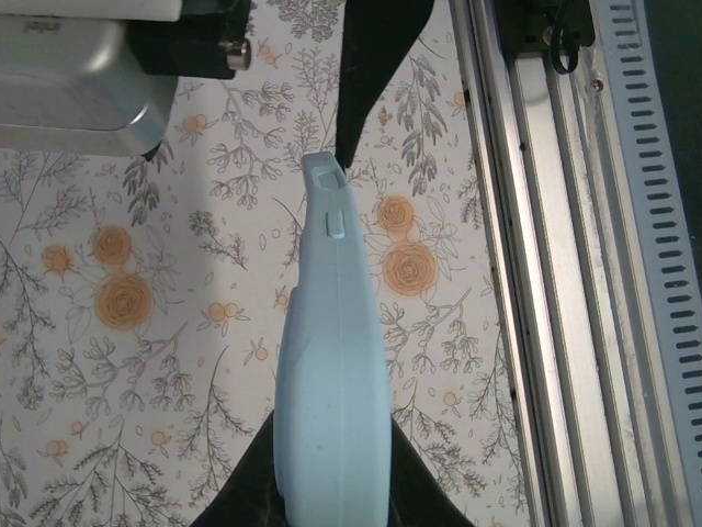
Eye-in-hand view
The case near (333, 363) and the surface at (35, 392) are 33.1 cm apart.
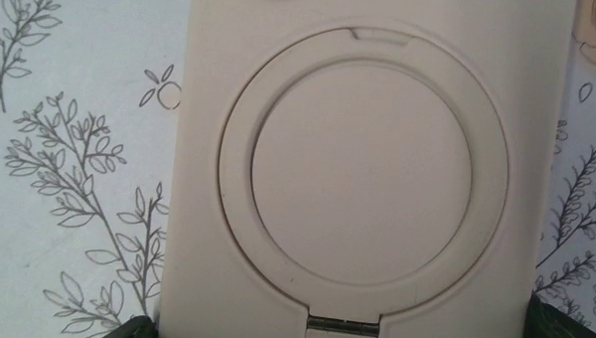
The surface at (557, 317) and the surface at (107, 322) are 9.8 cm apart.
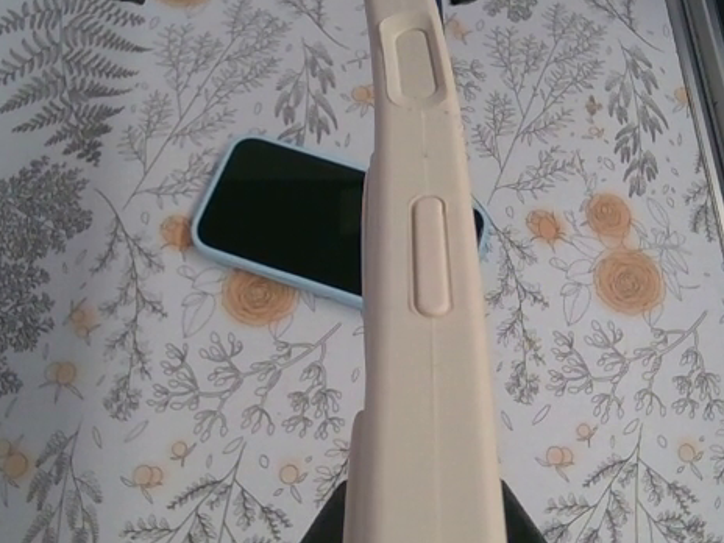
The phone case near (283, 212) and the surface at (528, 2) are 22.1 cm apart.
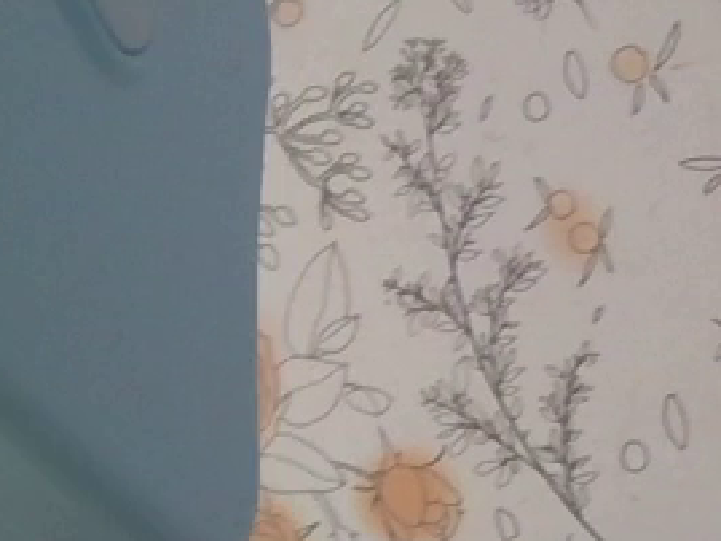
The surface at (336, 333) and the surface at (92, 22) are 17.4 cm apart.
